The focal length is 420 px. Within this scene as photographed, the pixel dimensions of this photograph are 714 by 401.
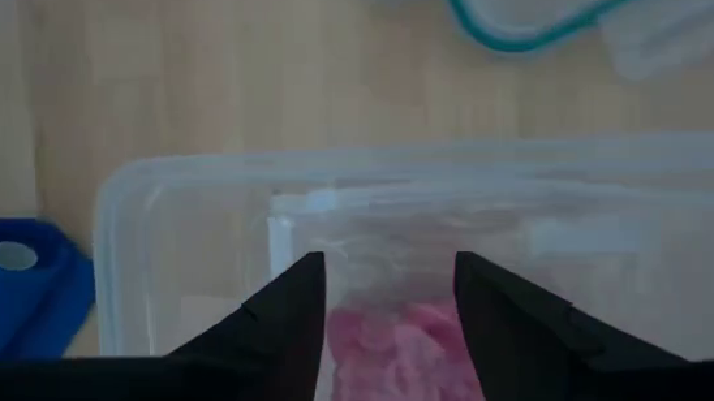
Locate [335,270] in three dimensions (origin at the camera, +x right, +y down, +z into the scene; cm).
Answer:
(-1.1, 3.4, 20.7)

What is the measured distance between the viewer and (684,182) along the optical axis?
0.578 ft

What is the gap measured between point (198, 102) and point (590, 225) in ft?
0.64

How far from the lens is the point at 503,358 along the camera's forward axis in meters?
0.08

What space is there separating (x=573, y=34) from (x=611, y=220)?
8.1cm

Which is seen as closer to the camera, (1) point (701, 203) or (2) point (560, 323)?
(2) point (560, 323)

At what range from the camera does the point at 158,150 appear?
0.22 m

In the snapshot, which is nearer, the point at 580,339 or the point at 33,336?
the point at 580,339

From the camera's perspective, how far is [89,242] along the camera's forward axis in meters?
0.23

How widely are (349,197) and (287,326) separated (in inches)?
5.43

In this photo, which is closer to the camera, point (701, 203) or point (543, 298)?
point (543, 298)

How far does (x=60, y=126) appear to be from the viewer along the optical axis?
0.23 metres

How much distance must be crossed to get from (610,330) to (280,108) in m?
0.17

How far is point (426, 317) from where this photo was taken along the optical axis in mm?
168

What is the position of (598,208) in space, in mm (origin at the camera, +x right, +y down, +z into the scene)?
(104, 4, 183)

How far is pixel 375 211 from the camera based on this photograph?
201 millimetres

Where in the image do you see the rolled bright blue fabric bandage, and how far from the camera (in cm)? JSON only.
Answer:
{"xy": [3, 284], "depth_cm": 20.5}

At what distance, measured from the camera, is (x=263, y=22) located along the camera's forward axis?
20.3 cm
